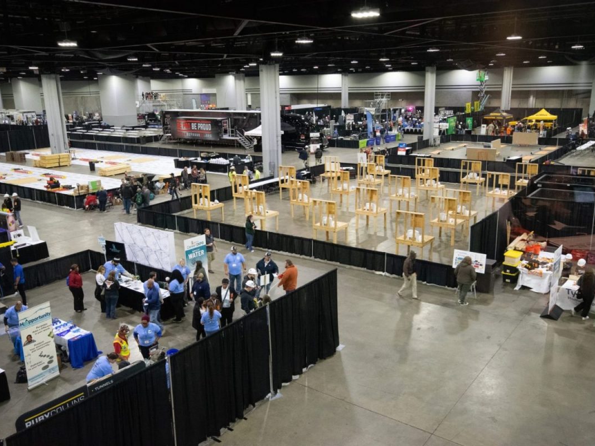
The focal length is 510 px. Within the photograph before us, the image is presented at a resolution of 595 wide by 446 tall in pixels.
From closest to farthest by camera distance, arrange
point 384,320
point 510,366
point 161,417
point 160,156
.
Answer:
point 161,417
point 510,366
point 384,320
point 160,156

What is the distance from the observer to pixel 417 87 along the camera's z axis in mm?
62673

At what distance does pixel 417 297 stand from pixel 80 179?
2494cm

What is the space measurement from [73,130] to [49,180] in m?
30.2

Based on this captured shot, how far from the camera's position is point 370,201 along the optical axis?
1935 centimetres

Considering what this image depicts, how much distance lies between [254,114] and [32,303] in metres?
28.7

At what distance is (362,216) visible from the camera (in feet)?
74.3

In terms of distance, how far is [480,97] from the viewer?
2210 inches

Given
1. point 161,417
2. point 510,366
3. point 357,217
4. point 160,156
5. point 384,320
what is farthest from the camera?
point 160,156

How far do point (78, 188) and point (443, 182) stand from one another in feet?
65.7

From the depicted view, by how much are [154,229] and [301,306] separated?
638 cm

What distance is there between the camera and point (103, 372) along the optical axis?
27.8 feet

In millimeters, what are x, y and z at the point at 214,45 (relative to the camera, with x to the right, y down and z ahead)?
(-4085, -8788, 25150)

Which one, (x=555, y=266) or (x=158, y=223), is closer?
(x=555, y=266)

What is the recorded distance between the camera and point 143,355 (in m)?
10.3

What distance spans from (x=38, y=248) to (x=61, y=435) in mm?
12486

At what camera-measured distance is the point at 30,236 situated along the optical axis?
17.9 m

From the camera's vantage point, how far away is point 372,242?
1846 centimetres

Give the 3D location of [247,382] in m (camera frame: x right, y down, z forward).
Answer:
(-0.90, 2.86, 9.12)

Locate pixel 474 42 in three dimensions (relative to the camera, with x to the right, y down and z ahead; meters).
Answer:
(7.55, -7.68, 21.74)

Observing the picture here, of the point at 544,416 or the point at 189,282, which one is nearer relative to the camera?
the point at 544,416

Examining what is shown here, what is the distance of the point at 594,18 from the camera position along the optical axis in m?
18.3

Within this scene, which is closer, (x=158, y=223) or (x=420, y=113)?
(x=158, y=223)
